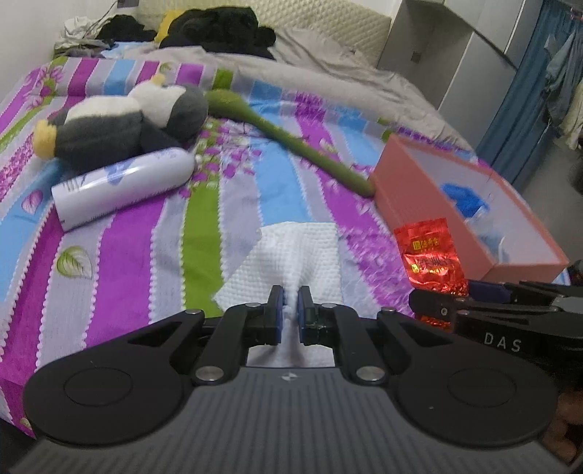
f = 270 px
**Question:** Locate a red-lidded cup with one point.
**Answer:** I don't see the red-lidded cup anywhere in the frame.

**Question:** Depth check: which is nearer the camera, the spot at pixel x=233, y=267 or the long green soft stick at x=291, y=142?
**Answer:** The spot at pixel x=233, y=267.

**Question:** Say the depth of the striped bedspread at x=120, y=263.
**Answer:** 25.0 centimeters.

